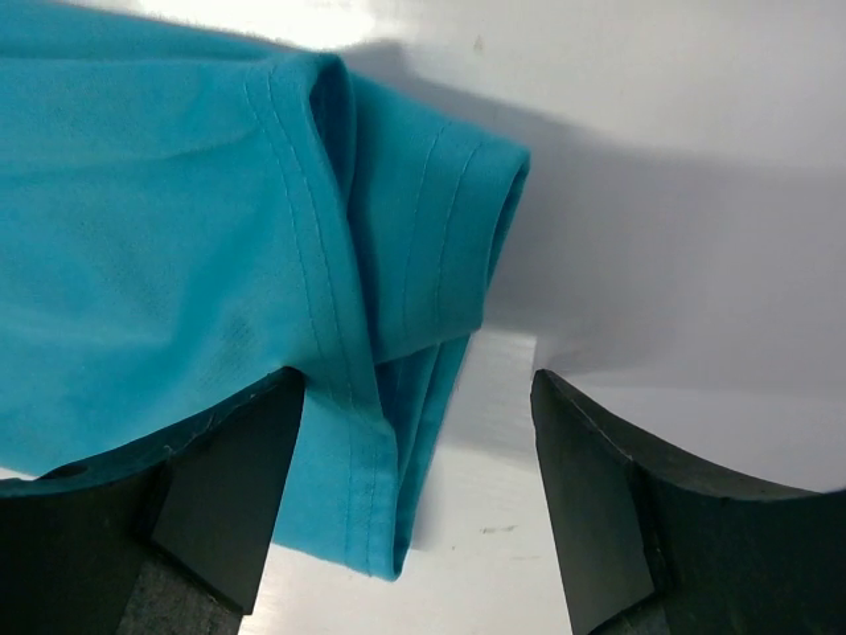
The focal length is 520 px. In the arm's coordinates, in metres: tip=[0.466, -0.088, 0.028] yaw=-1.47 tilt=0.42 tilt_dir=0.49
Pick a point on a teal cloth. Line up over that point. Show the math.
Teal cloth: at (230, 211)
Spot straight below the gripper: (414, 380)
Offset right in the image ≈ -0.045 m
Offset up in the image ≈ 0.049 m
Image right, in the arm's axes = (cos(yaw), sin(yaw)) = (cos(-1.47), sin(-1.47)) = (0.101, -0.995)
Image up, in the arm's axes = (-sin(yaw), cos(yaw)) = (0.995, 0.101)
Move = offset right * image right + offset up * image up = -0.045 * (0.101, -0.995) + 0.049 * (0.995, 0.101) = (0.044, 0.050) m
Goal = tip + move = (0.466, -0.088) + (0.044, 0.050) = (0.510, -0.038) m
Distance to move = sqrt(0.044^2 + 0.050^2) = 0.067 m
Lined up to begin with (within 0.02 m)? 0.067 >= 0.02, so no
